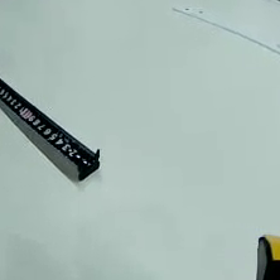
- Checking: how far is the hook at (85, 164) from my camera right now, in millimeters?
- 225 millimetres
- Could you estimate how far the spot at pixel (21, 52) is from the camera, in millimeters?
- 371 millimetres
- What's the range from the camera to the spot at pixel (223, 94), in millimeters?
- 341 millimetres
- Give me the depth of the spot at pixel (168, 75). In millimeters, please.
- 359 millimetres
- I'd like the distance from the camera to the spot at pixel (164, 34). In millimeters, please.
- 455 millimetres
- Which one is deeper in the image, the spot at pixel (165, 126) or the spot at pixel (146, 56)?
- The spot at pixel (146, 56)
